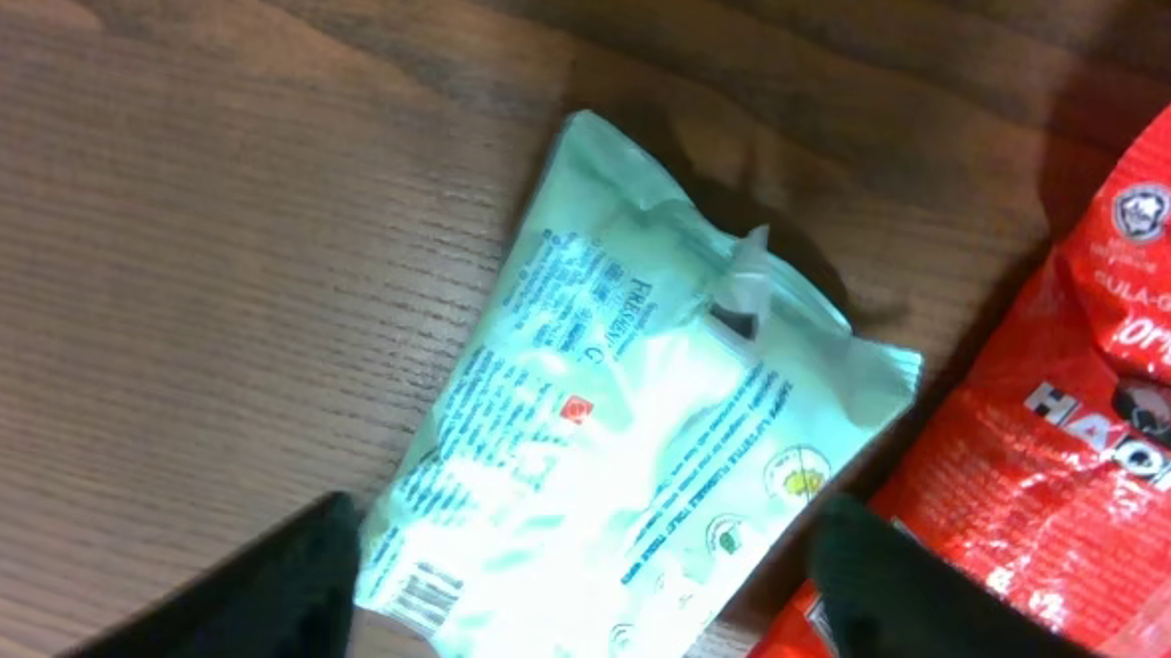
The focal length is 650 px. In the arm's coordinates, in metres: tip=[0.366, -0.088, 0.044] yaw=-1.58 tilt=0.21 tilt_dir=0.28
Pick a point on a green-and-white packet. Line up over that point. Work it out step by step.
Green-and-white packet: at (667, 396)
Going straight down, the gripper lands at: (585, 443)
Error right in the picture ≈ 0.015 m
Error up in the picture ≈ 0.009 m
Picture right, in the arm's axes = (cos(yaw), sin(yaw)) = (cos(-1.58), sin(-1.58)) = (-0.009, -1.000)
Picture up, in the arm's axes = (-sin(yaw), cos(yaw)) = (1.000, -0.009)
Move = error right · picture right + error up · picture up = 0.015 · (-0.009, -1.000) + 0.009 · (1.000, -0.009) = (0.009, -0.015) m
Goal = tip + move = (0.366, -0.088) + (0.009, -0.015) = (0.375, -0.103) m
Distance to move = √(0.009² + (-0.015)²) = 0.017 m
Lined up already (within 0.02 m)? 0.017 < 0.02, so yes
